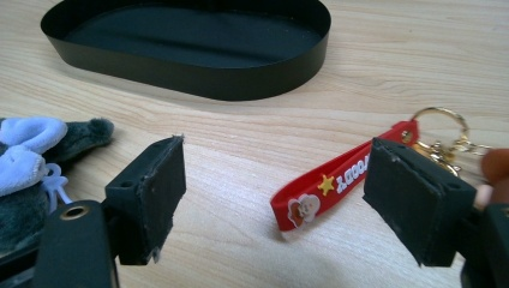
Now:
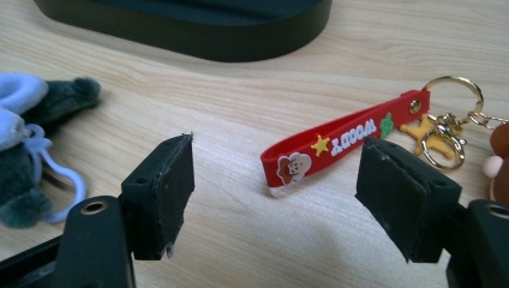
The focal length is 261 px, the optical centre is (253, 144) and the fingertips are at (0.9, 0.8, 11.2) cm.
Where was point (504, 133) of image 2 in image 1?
[495, 161]
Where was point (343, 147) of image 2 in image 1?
[347, 183]
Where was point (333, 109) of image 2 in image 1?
[333, 143]
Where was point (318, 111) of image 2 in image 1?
[319, 144]
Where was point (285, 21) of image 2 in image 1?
[284, 62]
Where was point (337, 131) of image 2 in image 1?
[340, 168]
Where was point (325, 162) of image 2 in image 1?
[333, 200]
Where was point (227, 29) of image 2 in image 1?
[231, 71]
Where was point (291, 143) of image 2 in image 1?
[298, 185]
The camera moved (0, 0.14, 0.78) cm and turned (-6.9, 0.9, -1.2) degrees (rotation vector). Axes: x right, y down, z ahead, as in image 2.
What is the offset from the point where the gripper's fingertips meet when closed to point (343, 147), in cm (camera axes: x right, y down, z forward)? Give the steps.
Same point in image 1: (347, 183)
Lens distortion: small
Corrected for the turn = (347, 183) rotated by (6.9, -0.9, 1.2) degrees = (341, 153)
Disparity in y = 153 - 147 = 6 px, too small to triangulate
Depth by eye ~ 13.2 cm
Right of the camera = (x - centre x) * depth / focal length = (343 - 253) * 13.2 / 261 = 4.6 cm
Down from the camera = (y - centre y) * depth / focal length = (147 - 144) * 13.2 / 261 = 0.2 cm
From the fingertips = (right, down, depth) - fingertips = (4.6, 0.2, 13.2) - (0.9, 0.8, 11.2) = (3.7, -0.6, 2.0) cm
Between the fingers? no
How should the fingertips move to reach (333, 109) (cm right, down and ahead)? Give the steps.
Same point in image 1: (333, 143)
Lens distortion: small
Corrected for the turn = (333, 143) rotated by (6.9, -0.9, 1.2) degrees = (329, 113)
Disparity in x = 329 - 333 = -4 px, too small to triangulate
Depth by eye ~ 16.3 cm
Right of the camera = (x - centre x) * depth / focal length = (333 - 253) * 16.3 / 261 = 5.0 cm
Down from the camera = (y - centre y) * depth / focal length = (109 - 144) * 16.3 / 261 = -2.2 cm
From the fingertips = (right, down, depth) - fingertips = (5.0, -2.2, 16.3) - (0.9, 0.8, 11.2) = (4.1, -3.0, 5.1) cm
Between the fingers? no
